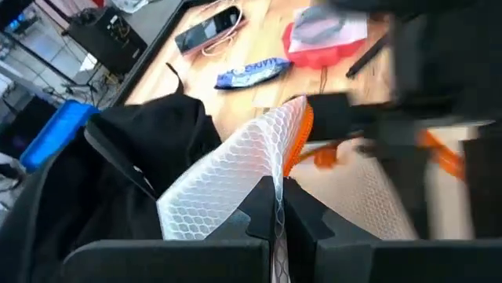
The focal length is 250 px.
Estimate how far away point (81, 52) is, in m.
3.070
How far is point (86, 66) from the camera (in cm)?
299.8
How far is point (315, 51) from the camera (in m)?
0.350
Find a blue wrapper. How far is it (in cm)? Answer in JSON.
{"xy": [241, 78], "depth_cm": 41.3}
